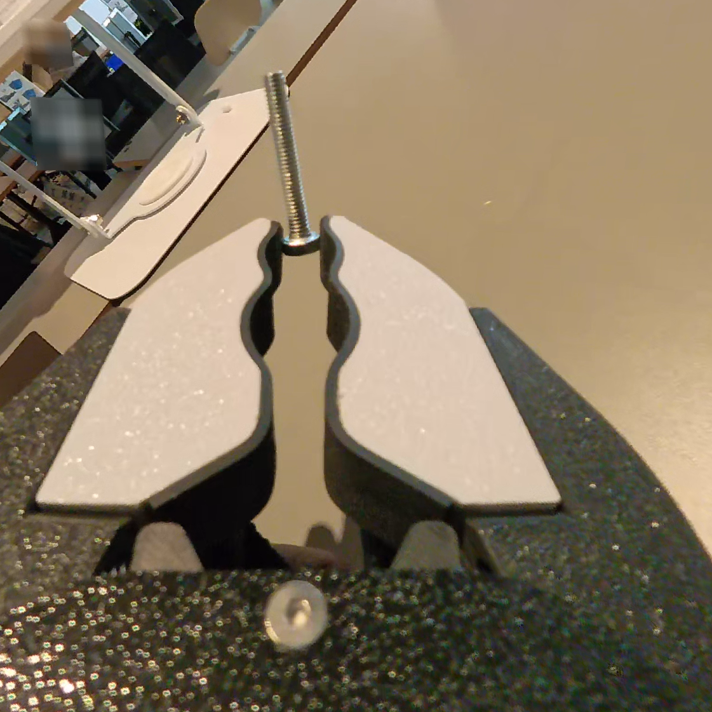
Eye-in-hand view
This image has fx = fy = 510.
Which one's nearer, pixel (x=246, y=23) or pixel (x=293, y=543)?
pixel (x=293, y=543)

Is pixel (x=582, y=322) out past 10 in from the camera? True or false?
false

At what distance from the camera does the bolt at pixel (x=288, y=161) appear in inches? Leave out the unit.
5.0

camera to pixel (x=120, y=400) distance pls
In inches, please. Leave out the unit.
3.0

